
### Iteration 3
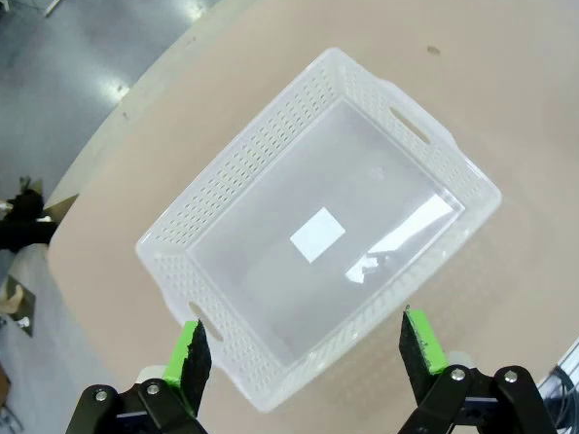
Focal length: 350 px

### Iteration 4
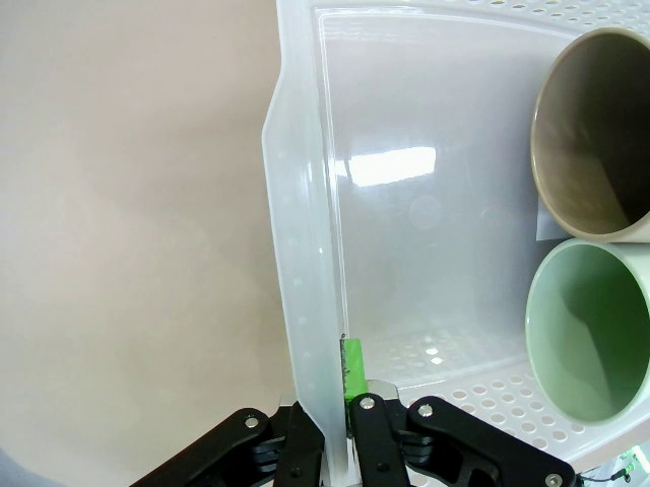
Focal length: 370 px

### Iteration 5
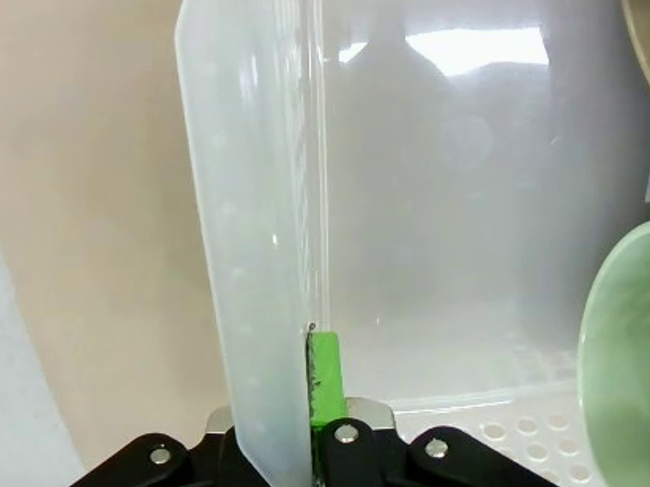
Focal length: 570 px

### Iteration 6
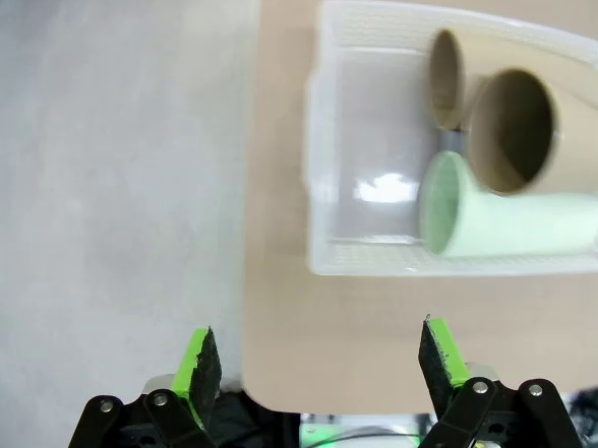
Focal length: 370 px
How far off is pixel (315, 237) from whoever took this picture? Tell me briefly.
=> Somewhere near 0.297 metres.
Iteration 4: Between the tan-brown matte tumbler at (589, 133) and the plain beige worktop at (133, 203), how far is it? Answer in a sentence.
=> It's about 0.248 metres.
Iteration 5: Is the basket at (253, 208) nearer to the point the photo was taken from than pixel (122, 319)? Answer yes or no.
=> yes
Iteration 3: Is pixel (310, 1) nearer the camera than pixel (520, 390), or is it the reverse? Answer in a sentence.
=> Pixel (520, 390) is nearer the lens.
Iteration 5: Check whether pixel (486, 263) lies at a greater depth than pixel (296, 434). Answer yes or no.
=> yes
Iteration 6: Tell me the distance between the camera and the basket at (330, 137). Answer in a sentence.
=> That's 0.327 metres.
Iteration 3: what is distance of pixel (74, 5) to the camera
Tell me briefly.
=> Depth: 1.804 metres.
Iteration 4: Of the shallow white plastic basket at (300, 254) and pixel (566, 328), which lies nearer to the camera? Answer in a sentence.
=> The shallow white plastic basket at (300, 254) is nearer.
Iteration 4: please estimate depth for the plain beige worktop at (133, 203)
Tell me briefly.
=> Looks like 0.181 metres.
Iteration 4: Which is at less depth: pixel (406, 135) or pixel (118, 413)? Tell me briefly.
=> Pixel (406, 135), it seems.
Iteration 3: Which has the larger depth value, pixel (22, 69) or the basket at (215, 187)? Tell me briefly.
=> Looks like pixel (22, 69).
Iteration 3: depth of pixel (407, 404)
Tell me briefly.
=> 0.321 metres from the camera.
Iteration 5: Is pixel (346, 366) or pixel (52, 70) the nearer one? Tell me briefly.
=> Looks like pixel (52, 70).
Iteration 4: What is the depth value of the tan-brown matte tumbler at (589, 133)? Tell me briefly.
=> Looks like 0.152 metres.
